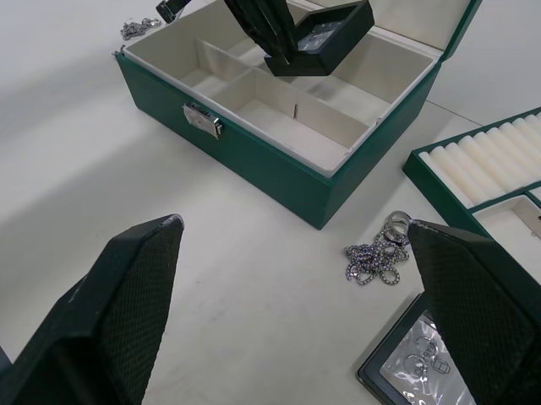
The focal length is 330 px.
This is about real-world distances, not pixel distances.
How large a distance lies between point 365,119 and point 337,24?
0.084 m

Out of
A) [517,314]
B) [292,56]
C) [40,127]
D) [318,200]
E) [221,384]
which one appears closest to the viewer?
[517,314]

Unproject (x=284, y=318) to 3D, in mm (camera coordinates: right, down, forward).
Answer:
(9, 75, 212)

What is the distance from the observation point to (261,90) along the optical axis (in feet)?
1.022

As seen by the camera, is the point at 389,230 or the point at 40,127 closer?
the point at 389,230

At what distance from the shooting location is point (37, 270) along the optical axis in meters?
0.230

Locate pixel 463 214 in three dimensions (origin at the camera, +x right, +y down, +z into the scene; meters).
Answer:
(0.141, 0.010, 0.237)

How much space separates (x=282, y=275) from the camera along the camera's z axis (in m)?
0.229

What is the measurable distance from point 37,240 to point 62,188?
0.048m

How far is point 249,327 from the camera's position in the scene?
20.9 cm

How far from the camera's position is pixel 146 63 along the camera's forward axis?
266mm

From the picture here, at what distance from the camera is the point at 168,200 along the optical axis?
264 mm

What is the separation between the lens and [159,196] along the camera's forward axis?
0.874 feet

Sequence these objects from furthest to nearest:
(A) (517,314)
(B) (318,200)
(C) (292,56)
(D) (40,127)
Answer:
1. (D) (40,127)
2. (C) (292,56)
3. (B) (318,200)
4. (A) (517,314)

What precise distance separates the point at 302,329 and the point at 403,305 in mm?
69

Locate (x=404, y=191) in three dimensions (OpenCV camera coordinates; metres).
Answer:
(0.110, -0.009, 0.269)

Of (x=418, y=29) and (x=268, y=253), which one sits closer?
(x=268, y=253)

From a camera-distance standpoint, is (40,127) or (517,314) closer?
(517,314)

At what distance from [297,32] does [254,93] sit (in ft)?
0.218

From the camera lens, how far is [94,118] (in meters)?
0.318

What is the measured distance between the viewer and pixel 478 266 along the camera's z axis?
7.0cm

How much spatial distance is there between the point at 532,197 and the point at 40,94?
1.497 ft

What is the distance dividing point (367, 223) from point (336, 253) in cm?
3.7
